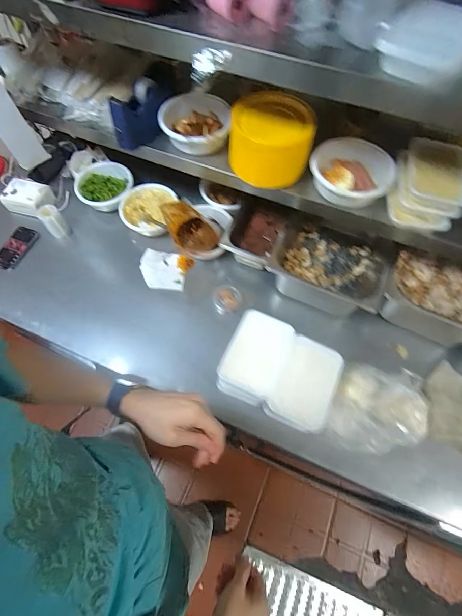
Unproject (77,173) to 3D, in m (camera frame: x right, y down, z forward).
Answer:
(-0.488, -0.428, 0.991)

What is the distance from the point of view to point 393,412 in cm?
61.7

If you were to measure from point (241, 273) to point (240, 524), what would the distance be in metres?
1.08

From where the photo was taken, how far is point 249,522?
4.255ft

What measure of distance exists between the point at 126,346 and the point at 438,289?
2.655 ft

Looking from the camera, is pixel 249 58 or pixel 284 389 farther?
pixel 284 389

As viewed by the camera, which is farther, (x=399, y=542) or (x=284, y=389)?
(x=399, y=542)

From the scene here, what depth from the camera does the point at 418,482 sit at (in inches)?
25.96

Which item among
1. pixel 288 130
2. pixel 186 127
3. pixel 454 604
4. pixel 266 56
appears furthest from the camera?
pixel 454 604

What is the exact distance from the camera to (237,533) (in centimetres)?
127.6

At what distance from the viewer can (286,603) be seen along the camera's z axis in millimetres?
1197

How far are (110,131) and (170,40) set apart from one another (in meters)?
0.32

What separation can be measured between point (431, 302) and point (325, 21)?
0.65 metres

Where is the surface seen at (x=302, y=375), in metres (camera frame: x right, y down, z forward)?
(0.146, 0.139, 0.637)

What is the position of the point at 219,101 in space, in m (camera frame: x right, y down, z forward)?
(-0.029, -0.503, 0.757)

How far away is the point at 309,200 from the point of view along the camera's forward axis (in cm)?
69.8

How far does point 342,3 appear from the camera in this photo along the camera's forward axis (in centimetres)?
47.4

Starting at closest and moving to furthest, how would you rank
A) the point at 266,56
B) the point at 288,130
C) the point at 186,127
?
the point at 266,56
the point at 288,130
the point at 186,127

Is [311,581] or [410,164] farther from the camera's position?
[311,581]

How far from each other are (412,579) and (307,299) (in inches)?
49.71

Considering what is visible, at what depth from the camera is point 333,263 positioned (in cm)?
88.7

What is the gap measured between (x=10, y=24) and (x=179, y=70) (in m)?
0.59

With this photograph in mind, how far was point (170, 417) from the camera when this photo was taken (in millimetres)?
407
